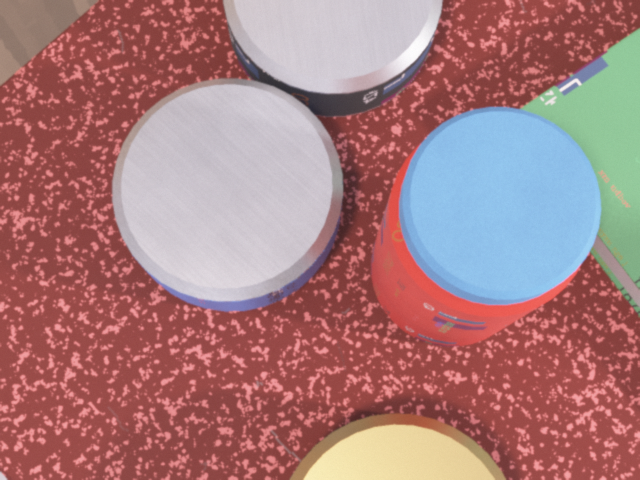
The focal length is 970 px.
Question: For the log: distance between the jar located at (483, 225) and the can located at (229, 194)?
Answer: roughly 4.5 in

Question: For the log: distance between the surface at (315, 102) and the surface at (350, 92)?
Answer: roughly 0.7 in

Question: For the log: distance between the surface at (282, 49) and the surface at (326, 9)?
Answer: roughly 0.9 in

